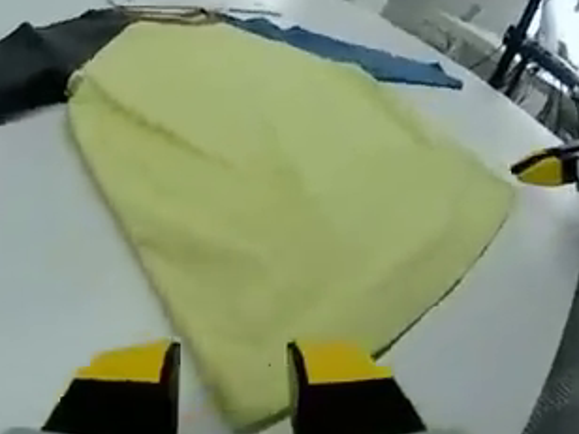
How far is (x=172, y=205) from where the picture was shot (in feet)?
0.691

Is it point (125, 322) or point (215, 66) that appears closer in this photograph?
point (125, 322)

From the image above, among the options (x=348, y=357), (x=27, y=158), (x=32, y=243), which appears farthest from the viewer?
(x=27, y=158)

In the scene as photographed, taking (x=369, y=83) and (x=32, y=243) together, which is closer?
(x=32, y=243)

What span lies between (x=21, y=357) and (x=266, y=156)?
20.1cm

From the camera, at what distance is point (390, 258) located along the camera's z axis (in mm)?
239

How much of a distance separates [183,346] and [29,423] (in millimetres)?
73

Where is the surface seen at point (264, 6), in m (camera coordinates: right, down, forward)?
(-0.034, -0.352, 0.598)

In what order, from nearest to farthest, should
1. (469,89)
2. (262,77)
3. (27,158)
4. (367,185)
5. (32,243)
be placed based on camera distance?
(32,243), (27,158), (367,185), (262,77), (469,89)

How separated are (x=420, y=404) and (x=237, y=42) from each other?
40.3 centimetres

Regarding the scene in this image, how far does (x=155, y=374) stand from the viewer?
0.090 meters

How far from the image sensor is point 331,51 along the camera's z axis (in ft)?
1.675

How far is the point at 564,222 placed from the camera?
388mm

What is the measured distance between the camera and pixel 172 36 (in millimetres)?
374

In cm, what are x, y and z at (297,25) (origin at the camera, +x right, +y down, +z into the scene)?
(2.0, -29.7, 56.8)

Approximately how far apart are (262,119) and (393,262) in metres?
0.155

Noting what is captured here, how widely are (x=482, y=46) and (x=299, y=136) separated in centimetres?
215.8

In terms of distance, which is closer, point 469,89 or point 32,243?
point 32,243

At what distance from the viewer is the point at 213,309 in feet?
0.568

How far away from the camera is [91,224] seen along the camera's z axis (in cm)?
18.5

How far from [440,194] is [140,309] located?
0.255 meters

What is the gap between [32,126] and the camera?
220 mm

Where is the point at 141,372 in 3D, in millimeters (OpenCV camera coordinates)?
(-36, 40, 89)
